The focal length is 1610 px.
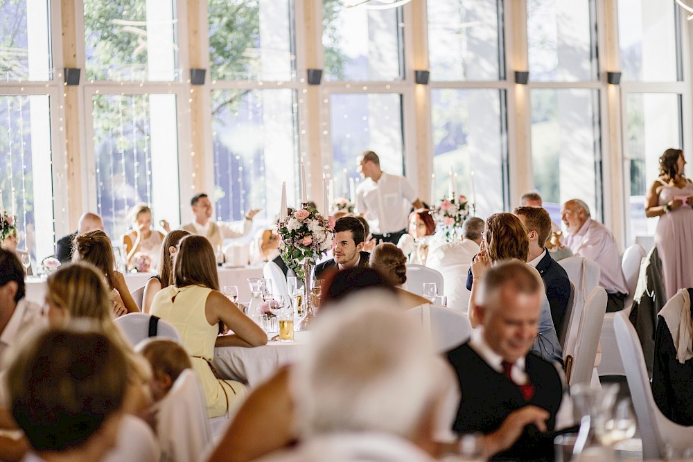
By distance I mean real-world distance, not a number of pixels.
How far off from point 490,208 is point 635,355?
15.0 m

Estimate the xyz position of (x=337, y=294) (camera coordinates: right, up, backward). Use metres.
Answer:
(-0.03, -0.19, -4.88)

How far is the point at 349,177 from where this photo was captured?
2043cm

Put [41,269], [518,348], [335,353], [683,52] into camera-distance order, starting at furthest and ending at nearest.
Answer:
[683,52] → [41,269] → [518,348] → [335,353]

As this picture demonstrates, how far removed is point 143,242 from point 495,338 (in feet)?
39.1

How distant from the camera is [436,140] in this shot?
2119cm

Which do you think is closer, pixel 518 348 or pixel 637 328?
pixel 518 348

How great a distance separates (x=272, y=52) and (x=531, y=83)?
12.3 feet

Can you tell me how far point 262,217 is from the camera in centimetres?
1994

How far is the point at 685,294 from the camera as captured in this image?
7382mm

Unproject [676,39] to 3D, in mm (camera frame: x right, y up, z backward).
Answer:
(4625, 2689, -22529)

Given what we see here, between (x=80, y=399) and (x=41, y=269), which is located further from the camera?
(x=41, y=269)

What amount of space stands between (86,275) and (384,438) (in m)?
3.26

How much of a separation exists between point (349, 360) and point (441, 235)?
44.5 ft

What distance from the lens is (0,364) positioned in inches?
236

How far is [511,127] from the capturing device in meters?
21.5

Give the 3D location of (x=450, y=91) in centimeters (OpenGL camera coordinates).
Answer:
(138, 184, -2128)

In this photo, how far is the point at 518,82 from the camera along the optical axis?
21.4 m

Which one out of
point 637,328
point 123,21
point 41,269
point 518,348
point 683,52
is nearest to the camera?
point 518,348

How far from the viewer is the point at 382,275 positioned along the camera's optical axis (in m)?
4.70

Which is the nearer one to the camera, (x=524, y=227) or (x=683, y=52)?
(x=524, y=227)

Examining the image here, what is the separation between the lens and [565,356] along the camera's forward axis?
8.51 meters

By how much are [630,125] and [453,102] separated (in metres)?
2.71
